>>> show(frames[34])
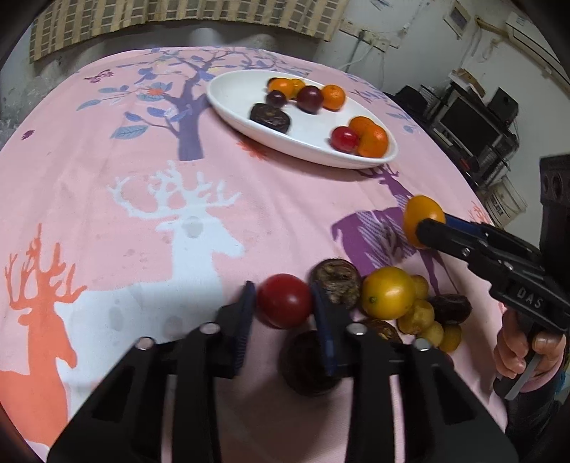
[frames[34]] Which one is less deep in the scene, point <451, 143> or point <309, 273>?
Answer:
point <309, 273>
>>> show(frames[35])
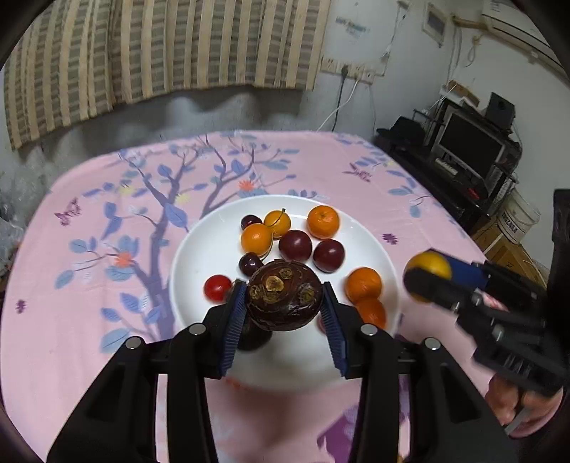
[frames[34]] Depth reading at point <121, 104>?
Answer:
around 19.1 cm
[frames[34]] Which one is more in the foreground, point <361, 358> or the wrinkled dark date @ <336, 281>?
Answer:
point <361, 358>
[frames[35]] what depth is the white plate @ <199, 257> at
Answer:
around 24.1 cm
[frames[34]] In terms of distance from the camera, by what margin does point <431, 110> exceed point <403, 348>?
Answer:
around 102.6 cm
